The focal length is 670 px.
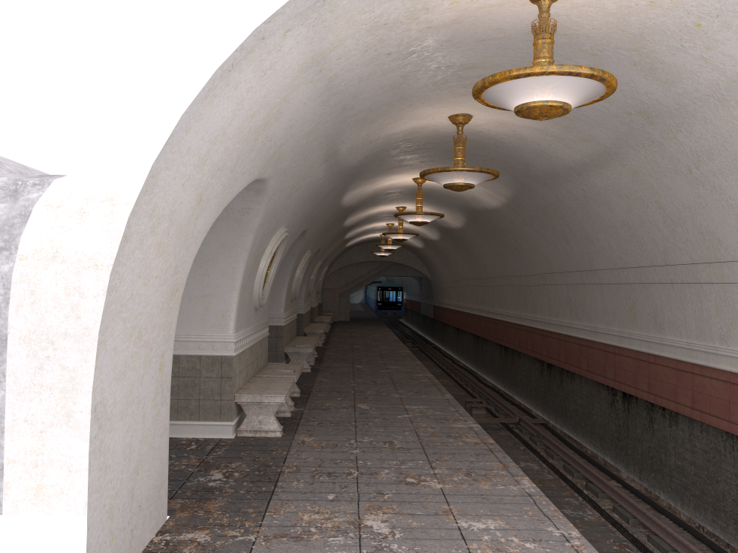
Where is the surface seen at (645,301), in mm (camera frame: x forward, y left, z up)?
(9416, -3894, -349)

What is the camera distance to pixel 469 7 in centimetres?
506

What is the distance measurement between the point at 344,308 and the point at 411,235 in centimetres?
1743

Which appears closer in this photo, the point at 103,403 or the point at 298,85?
the point at 103,403

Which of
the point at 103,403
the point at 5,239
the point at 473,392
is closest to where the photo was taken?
the point at 103,403

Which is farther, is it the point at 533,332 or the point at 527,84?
the point at 533,332

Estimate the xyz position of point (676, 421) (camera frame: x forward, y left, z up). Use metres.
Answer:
(8.77, -4.04, -1.90)

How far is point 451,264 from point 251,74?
69.5 ft

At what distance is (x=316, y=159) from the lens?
7.80 m

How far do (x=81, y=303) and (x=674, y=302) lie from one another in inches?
277

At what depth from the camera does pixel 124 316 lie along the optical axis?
3889 millimetres

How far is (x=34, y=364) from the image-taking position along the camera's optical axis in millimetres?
5144

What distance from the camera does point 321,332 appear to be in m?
20.0

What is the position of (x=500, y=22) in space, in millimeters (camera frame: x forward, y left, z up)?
(5432, -1067, 2068)

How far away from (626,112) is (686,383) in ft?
11.9

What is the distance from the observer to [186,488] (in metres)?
5.87

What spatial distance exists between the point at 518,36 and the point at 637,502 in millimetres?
6518

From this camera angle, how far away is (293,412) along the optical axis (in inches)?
375

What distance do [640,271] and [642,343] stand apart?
106 cm

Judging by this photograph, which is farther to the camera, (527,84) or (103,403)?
(527,84)

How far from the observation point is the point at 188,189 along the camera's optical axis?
172 inches

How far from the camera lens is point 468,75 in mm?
6802

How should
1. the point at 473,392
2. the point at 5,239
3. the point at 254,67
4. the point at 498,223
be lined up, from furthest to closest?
1. the point at 473,392
2. the point at 498,223
3. the point at 5,239
4. the point at 254,67
